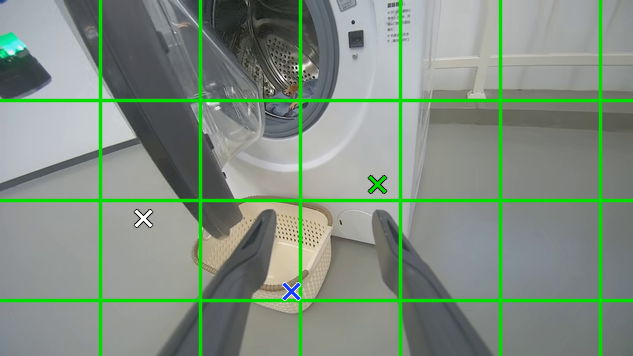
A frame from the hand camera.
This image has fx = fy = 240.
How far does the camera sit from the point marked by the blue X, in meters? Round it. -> Approx. 0.39 metres
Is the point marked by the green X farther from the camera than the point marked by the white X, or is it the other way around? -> The point marked by the white X
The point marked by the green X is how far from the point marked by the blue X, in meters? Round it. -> Approx. 0.24 metres
